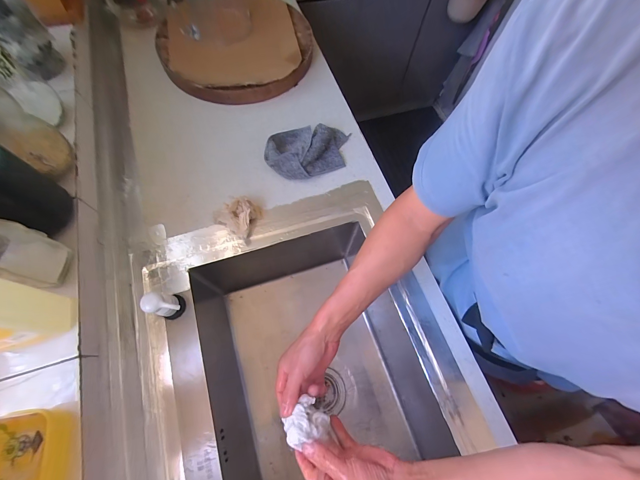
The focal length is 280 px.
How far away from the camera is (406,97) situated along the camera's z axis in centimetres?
152.0

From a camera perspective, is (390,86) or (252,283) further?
(390,86)

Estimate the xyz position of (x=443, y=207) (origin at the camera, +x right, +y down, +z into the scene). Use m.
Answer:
(0.136, -0.036, 0.311)

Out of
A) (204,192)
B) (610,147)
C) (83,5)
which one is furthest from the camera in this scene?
(83,5)

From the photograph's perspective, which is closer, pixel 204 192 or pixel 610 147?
pixel 610 147

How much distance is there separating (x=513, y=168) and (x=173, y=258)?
1.767 feet

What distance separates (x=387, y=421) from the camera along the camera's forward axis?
624 millimetres

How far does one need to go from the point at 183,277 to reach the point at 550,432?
1.176 m

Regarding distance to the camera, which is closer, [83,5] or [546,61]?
[546,61]

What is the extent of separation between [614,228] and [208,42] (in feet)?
2.808

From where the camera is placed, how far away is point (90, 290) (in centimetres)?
44.9

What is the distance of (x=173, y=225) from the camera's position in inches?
22.00

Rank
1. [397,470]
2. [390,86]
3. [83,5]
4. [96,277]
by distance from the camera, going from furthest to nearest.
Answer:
[390,86] > [83,5] > [96,277] > [397,470]

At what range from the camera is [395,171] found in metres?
1.809

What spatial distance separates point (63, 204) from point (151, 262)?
0.515 ft

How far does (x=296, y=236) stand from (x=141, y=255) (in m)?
0.293

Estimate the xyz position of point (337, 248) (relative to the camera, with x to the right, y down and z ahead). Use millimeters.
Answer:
(45, 22, 716)

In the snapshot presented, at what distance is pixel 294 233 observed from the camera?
568mm

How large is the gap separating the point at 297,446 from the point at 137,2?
1.033m

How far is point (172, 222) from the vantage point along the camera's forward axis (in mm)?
562

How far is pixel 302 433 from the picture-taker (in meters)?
0.365

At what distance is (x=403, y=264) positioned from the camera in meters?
0.397

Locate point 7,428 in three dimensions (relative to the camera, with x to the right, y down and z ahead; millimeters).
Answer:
(-295, 178, 265)
